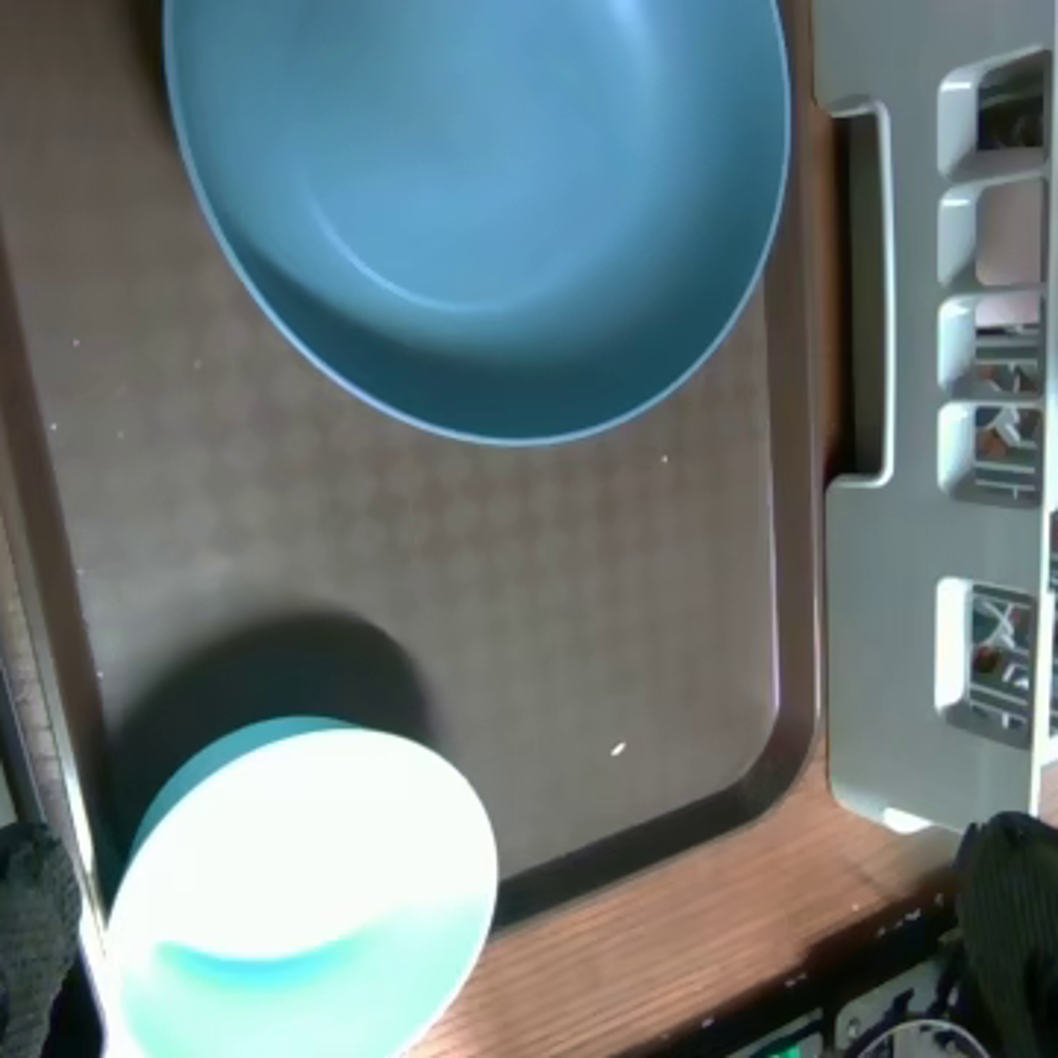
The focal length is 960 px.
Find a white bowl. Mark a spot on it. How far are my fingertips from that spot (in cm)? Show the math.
Where the fingertips would meet: at (500, 868), depth: about 9.5 cm
White bowl: at (301, 894), depth: about 33.5 cm
Ahead = object depth - fingertip depth = 33.5 - 9.5 = 24.0 cm
Right of the fingertips: about -7.2 cm
Down from the fingertips: about 9.4 cm
Total distance = sqrt(ahead^2 + right^2 + down^2) = sqrt(24.0^2 + (-7.2)^2 + 9.4^2) = 26.8 cm
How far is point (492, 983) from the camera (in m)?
0.382
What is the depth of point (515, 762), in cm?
37.0
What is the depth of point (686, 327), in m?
0.323
